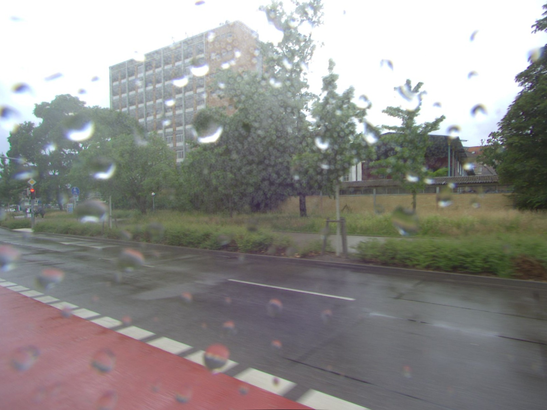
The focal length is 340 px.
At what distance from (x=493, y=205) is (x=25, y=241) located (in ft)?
99.2

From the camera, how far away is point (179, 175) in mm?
33124

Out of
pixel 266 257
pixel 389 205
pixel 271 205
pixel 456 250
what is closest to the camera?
pixel 456 250

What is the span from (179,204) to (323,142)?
51.2 m

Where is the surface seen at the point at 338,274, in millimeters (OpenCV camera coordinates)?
(2014, 2035, 10188)

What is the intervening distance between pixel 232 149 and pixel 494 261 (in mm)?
19887

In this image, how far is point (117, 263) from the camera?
9.98 meters

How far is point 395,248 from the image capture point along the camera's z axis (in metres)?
8.78

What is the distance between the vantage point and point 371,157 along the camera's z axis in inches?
443

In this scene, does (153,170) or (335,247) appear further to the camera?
(153,170)

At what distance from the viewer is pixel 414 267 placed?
27.6 feet

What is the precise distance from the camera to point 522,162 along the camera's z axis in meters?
16.5

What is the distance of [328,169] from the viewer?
10.1 meters

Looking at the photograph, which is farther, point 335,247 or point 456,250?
point 335,247

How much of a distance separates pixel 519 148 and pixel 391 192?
1344 centimetres

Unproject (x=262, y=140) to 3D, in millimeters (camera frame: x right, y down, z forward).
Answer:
(-694, -3777, 20719)

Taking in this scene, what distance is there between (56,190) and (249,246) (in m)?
55.6

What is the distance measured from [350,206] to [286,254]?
71.0 feet

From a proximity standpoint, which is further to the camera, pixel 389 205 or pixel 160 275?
pixel 389 205

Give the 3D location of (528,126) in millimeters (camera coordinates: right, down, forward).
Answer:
(12325, -3648, 15877)

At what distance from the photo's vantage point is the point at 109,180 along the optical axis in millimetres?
19019

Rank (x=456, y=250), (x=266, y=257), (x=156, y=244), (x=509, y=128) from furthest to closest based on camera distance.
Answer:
(x=509, y=128), (x=156, y=244), (x=266, y=257), (x=456, y=250)

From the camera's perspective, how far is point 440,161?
48448 millimetres
